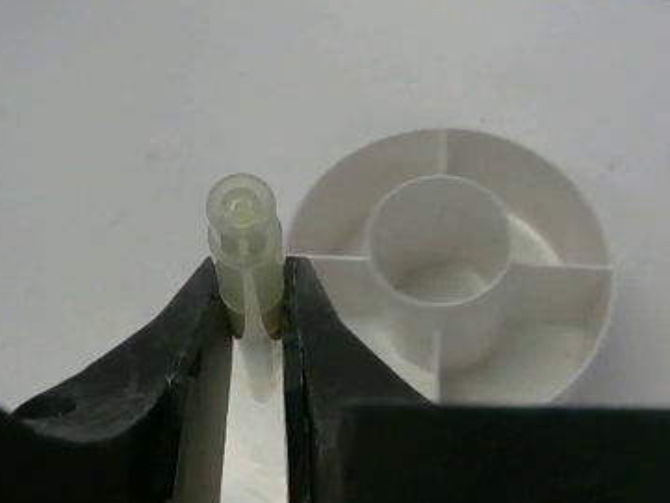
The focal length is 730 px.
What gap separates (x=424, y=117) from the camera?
48.1 centimetres

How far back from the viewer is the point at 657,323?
15.91 inches

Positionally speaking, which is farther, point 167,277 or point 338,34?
point 338,34

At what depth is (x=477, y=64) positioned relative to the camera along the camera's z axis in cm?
49.4

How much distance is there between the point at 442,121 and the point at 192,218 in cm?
17.5

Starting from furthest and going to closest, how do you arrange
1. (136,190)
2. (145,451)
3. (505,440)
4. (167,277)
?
(136,190), (167,277), (145,451), (505,440)

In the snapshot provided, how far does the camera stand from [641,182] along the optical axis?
1.444 ft

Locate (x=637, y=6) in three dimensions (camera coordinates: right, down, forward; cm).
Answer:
(20.7, -16.8, 49.7)

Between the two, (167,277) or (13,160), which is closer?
(167,277)

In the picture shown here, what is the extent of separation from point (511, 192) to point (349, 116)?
158mm

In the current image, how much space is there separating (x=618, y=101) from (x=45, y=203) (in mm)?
387

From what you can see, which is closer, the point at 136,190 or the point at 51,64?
the point at 136,190

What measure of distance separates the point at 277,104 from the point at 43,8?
9.51 inches

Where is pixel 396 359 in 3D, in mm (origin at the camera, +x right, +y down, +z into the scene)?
(30, 53, 371)

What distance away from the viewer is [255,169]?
48.1cm

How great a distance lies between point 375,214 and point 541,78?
8.75 inches

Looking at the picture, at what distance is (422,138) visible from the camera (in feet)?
1.203

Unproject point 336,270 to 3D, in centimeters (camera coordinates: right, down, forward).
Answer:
(0.0, 0.8, 34.5)

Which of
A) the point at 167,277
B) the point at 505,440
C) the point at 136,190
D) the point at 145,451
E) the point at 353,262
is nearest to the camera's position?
the point at 505,440

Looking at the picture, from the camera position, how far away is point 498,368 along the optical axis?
375 mm

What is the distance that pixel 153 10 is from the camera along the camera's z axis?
561 mm

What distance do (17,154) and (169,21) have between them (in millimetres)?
156

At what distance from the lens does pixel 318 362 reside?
3.60 inches
